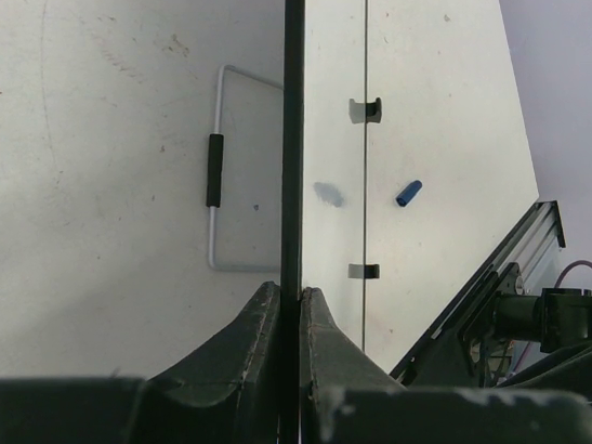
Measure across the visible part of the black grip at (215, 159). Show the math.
True span: about 5.4 cm
Opposite edges: (212, 206), (217, 134)
Span in the image = sqrt((217 - 212)^2 + (206 - 134)^2) = 72 px
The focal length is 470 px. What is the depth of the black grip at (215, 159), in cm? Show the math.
Distance = focal length * true span / span in the image = 470 * 5.4 / 72 = 35.2 cm
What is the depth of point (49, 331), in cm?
26.2
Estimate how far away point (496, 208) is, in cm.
67.5
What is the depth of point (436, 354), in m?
0.546
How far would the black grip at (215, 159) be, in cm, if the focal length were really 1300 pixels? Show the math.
Distance = focal length * true span / span in the image = 1300 * 5.4 / 72 = 97.5 cm
